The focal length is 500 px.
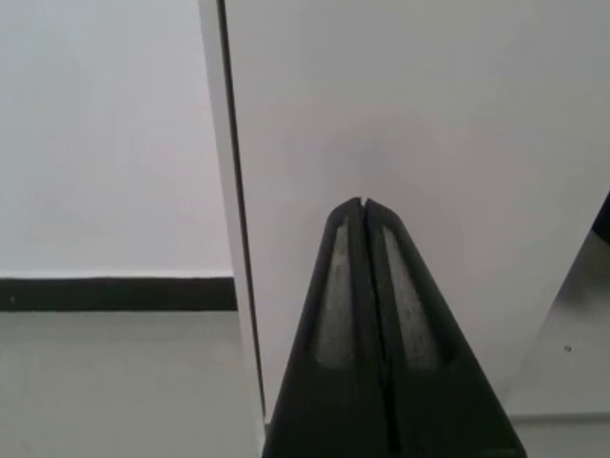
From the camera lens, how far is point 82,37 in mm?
519

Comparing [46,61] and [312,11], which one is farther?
[46,61]

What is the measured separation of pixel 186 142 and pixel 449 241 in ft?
1.215

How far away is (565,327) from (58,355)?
0.686 metres

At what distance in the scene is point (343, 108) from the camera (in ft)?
0.877

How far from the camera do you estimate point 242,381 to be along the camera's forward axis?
0.693 metres

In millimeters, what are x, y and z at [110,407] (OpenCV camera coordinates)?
(-260, 238, 671)

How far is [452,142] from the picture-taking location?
28.4cm

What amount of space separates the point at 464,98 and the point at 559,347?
1.400 feet

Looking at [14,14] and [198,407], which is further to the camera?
[198,407]

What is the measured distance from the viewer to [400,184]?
302mm

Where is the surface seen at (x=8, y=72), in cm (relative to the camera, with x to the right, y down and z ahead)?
(-31.6, -16.7, 54.5)

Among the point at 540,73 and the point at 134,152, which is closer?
the point at 540,73

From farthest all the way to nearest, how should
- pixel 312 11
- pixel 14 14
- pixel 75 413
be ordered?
pixel 75 413 → pixel 14 14 → pixel 312 11

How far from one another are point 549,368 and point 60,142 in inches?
24.58

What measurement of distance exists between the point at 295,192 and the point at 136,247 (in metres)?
0.467

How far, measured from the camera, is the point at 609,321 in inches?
23.55

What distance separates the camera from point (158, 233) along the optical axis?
68.9 centimetres

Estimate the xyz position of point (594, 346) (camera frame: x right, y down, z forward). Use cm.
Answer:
(34.1, 13.8, 57.3)

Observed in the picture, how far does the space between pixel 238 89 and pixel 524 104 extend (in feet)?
0.506

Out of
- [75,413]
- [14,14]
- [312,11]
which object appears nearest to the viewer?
[312,11]

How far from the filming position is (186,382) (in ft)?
2.277

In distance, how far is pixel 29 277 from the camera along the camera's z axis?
2.427 feet
